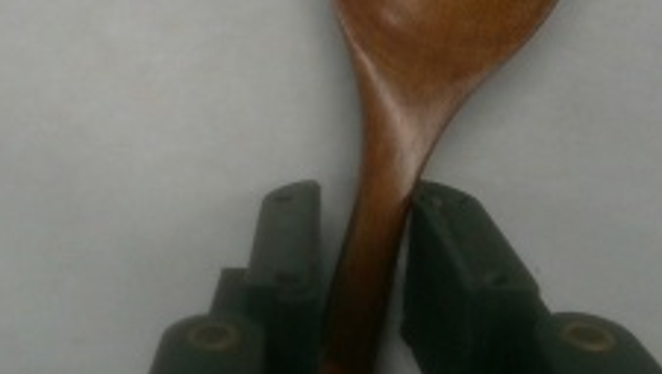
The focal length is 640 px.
In this image, the depth of the spot at pixel column 660, row 19 is roughly 11.6 cm.
Measured from the camera, the spot at pixel column 30, row 351 is 11.1 cm away.
The distance from the camera to the spot at pixel column 80, row 260 comes out to 11.1 cm.
The spot at pixel column 584, row 122 lies at roughly 11.5 cm from the camera.
Along the camera's viewing axis, the spot at pixel column 54, row 313 is 11.1 cm out.
In terms of distance to the camera, between the spot at pixel column 416, row 25 and the spot at pixel column 642, row 263 the larger belongs to the spot at pixel column 642, row 263.
